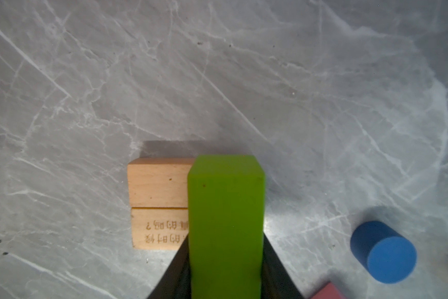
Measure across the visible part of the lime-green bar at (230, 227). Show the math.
True size ≈ 2.9 cm
Edge pixels: (189, 227), (262, 227)
Size in the image = 262 − 189 = 73 px
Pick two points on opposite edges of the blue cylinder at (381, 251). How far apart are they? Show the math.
True size ≈ 2.8 cm
Edge pixels: (365, 268), (399, 234)
Size in the image = √((399 − 365)² + (268 − 234)²) = 48 px
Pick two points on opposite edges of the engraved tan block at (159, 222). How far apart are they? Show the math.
True size ≈ 2.4 cm
Edge pixels: (159, 208), (159, 249)
Size in the image = 249 − 208 = 41 px
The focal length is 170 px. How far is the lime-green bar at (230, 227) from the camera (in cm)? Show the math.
Distance = focal length × true size / size in the image = 170 × 2.9 / 73 = 6.8 cm
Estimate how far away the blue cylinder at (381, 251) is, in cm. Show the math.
Distance = focal length × true size / size in the image = 170 × 2.8 / 48 = 9.9 cm
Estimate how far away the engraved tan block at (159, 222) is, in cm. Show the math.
Distance = focal length × true size / size in the image = 170 × 2.4 / 41 = 10.0 cm
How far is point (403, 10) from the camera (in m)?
0.101
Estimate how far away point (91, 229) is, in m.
0.119
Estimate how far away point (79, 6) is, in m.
0.101
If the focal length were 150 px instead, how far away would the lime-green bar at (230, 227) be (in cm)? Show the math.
Distance = focal length × true size / size in the image = 150 × 2.9 / 73 = 6.0 cm
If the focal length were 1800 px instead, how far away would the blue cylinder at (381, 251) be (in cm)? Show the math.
Distance = focal length × true size / size in the image = 1800 × 2.8 / 48 = 105.0 cm
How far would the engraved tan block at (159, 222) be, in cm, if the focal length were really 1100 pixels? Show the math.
Distance = focal length × true size / size in the image = 1100 × 2.4 / 41 = 64.4 cm
